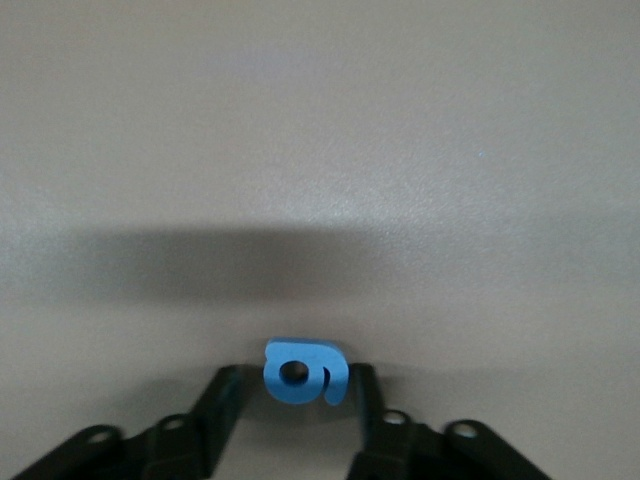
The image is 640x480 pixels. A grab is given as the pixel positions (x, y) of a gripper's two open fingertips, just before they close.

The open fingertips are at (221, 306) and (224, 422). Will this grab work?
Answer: No

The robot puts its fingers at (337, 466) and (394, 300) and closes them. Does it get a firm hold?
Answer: No

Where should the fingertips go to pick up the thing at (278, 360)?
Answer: [[303, 425], [308, 309]]

